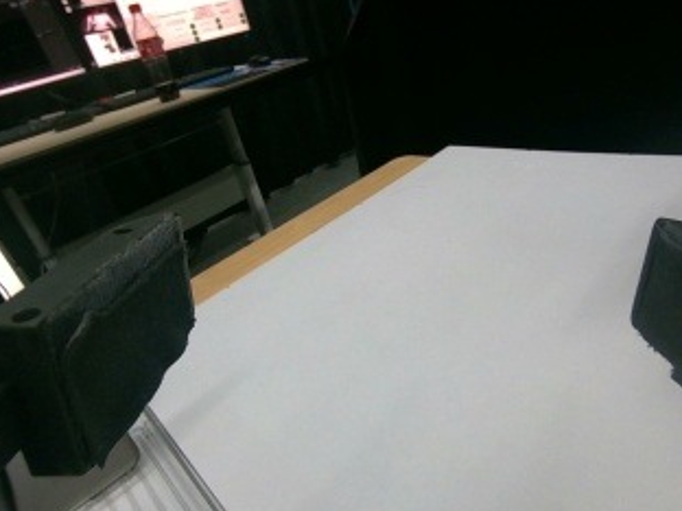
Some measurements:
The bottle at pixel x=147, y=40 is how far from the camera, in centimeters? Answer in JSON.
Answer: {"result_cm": 123.8}
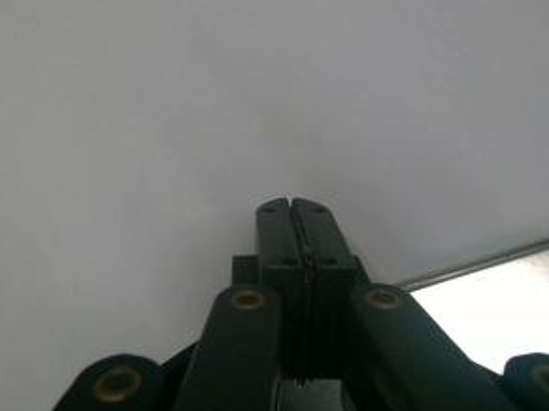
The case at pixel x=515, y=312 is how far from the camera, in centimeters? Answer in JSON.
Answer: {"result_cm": 11.3}
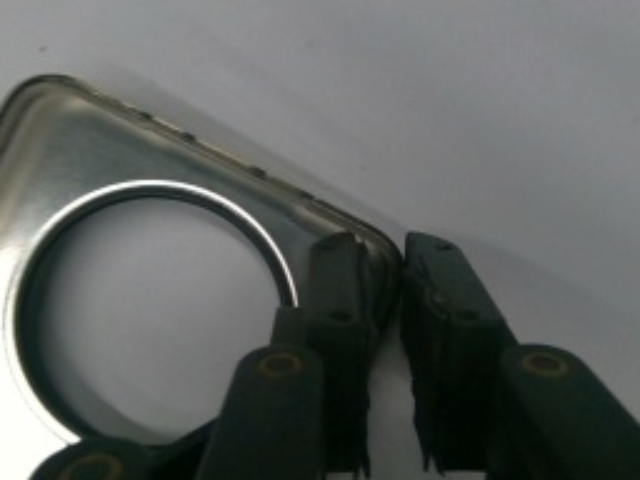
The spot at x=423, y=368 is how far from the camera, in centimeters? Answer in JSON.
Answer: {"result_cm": 7.8}
